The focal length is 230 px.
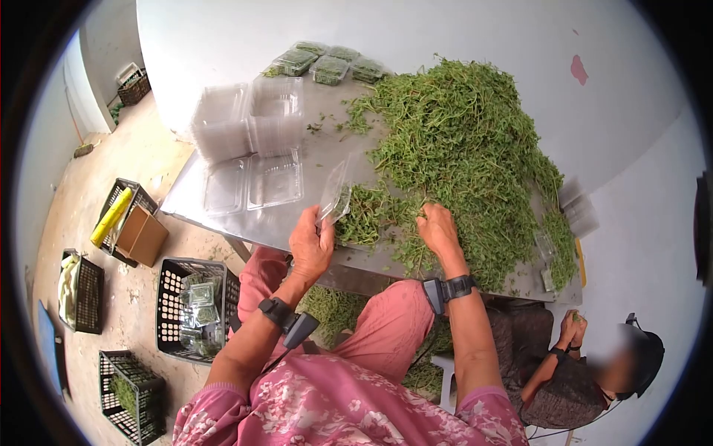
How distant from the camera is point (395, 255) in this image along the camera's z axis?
1.497ft

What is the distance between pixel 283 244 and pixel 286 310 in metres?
0.134

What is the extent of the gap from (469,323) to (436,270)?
14.7cm

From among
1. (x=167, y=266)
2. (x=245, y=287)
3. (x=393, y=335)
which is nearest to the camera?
(x=393, y=335)

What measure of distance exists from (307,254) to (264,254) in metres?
0.363

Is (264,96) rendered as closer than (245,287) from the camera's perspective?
Yes

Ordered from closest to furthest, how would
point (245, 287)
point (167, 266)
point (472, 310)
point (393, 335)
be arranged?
point (472, 310) → point (393, 335) → point (245, 287) → point (167, 266)

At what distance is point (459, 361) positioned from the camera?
1.080 ft

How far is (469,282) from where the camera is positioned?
359 millimetres

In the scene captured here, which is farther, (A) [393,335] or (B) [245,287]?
(B) [245,287]

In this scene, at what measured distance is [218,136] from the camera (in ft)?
1.131

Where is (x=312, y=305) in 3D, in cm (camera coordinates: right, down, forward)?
(-26.6, 38.7, 110.7)

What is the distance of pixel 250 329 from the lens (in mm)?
296

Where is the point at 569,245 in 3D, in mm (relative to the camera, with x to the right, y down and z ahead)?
(841, 65, 653)

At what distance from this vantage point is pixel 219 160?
0.407m

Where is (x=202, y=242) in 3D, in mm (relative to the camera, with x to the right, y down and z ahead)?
(-931, 75, 1071)

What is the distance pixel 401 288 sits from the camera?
436 mm

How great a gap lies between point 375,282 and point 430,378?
0.673 m

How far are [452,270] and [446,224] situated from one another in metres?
0.087

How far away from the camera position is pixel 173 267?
84.1 cm

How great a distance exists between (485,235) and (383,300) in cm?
31.6

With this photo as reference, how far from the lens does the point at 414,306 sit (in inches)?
15.98

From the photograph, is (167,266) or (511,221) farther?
(167,266)
